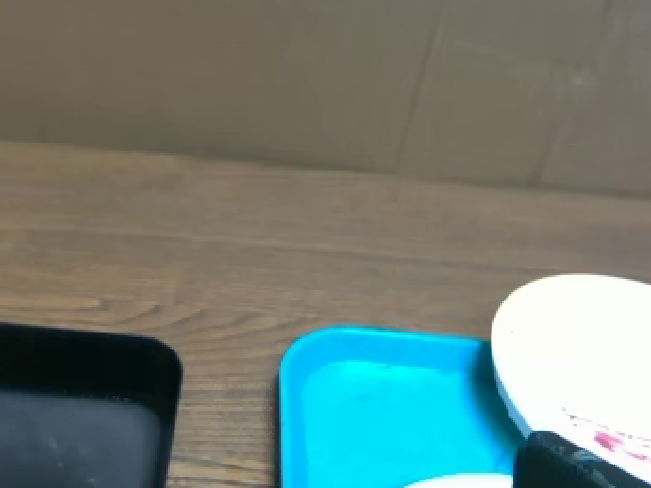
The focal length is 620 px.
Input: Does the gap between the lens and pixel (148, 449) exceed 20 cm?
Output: yes
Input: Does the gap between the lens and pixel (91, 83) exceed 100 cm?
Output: no
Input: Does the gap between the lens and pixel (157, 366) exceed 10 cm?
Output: yes
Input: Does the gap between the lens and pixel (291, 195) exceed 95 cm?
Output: no
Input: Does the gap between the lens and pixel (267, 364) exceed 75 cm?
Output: no
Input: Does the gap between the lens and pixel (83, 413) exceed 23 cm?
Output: yes
